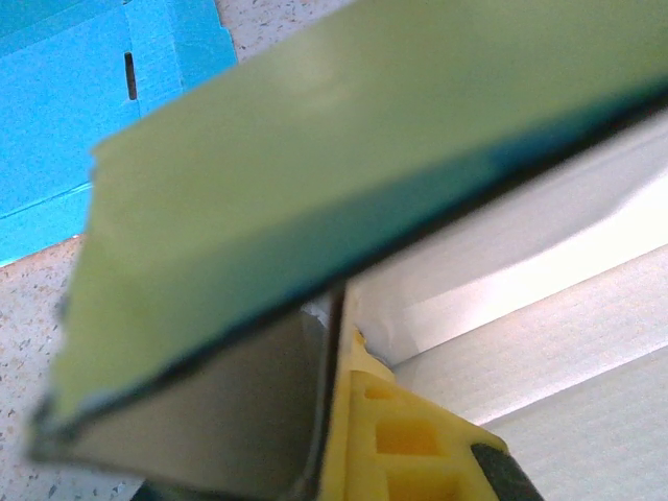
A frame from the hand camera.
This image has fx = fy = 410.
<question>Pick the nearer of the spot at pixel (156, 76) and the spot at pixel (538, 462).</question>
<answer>The spot at pixel (538, 462)</answer>
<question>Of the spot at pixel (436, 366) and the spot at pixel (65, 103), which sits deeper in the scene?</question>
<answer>The spot at pixel (65, 103)</answer>
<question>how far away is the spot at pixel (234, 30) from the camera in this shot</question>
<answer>9.8 inches</answer>
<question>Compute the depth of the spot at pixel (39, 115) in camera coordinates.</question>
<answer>9.4 inches</answer>
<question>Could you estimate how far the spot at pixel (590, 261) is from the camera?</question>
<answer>5.7 inches</answer>
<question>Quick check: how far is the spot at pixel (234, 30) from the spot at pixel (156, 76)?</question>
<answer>2.3 inches</answer>
